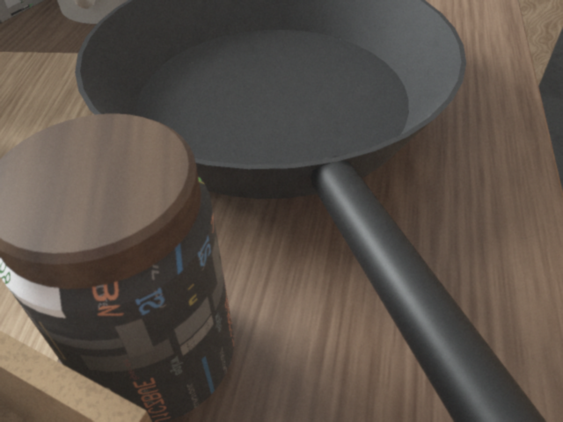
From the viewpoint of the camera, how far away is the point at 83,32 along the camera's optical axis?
430mm

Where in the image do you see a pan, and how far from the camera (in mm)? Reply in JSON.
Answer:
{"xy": [307, 112], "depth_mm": 342}

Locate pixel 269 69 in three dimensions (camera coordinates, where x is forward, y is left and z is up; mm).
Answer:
(378, 9, 104)

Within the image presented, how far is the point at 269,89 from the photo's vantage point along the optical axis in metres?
0.361

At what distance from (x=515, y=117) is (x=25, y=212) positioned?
30.8 centimetres

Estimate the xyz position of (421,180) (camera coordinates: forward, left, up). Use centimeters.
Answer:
(30.1, -8.2, 1.8)

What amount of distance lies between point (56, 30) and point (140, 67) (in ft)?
0.396

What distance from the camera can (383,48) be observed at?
38.3 cm

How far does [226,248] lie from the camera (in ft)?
0.884

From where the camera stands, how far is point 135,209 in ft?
0.458

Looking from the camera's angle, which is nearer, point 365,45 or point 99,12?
point 365,45

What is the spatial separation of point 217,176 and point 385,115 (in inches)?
5.29

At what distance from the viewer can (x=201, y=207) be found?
0.535 ft

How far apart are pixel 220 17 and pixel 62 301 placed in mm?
322

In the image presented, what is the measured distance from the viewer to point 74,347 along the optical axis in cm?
15.8

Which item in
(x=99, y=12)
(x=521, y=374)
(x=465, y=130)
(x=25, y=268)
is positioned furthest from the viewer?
(x=99, y=12)

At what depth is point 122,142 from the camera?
0.522 ft

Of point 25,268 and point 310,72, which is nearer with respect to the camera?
point 25,268
